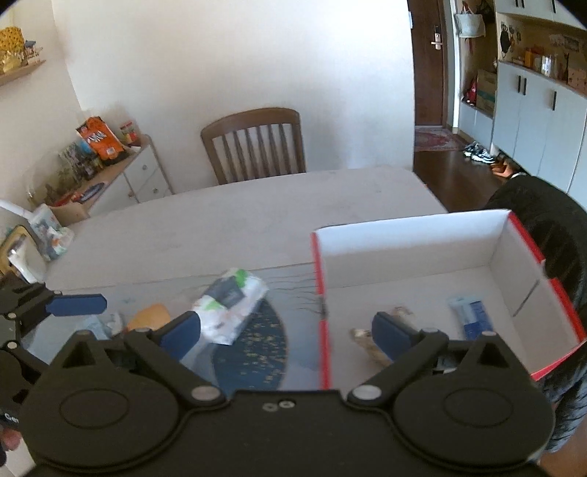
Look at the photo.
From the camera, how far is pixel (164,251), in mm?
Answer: approximately 521 mm
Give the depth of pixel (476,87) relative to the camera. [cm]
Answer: approximately 177 cm
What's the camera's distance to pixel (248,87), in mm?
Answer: approximately 1028 mm
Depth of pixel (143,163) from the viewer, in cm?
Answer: approximately 110 cm
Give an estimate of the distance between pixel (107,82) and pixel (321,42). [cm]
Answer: approximately 101 cm
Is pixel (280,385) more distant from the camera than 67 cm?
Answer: no
